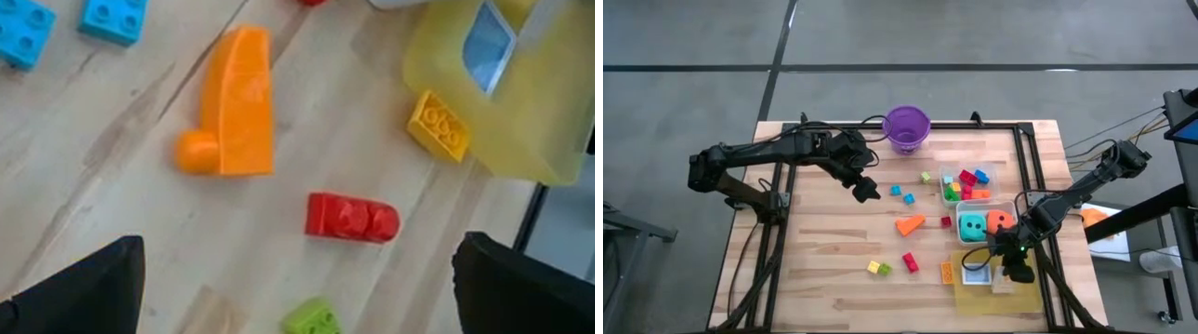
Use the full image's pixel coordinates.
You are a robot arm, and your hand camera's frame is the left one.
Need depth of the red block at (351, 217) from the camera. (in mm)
356 millimetres

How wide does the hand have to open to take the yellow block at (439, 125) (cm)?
3.7 centimetres

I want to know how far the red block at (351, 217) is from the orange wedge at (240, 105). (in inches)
4.5 inches

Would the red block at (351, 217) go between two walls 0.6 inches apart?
no

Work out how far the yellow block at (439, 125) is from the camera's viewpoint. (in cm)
42.8 centimetres

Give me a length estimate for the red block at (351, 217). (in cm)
7.0 centimetres

